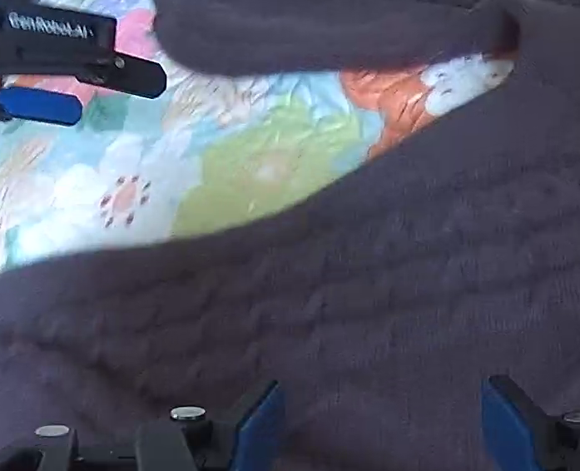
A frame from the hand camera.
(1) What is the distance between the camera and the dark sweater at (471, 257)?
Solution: 257 mm.
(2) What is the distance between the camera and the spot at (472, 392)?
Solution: 220 mm.
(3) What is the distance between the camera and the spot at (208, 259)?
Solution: 337 mm.
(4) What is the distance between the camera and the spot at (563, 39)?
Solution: 282 mm.
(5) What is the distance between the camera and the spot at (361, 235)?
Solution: 293 mm.
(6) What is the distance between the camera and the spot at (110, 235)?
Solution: 416 mm.
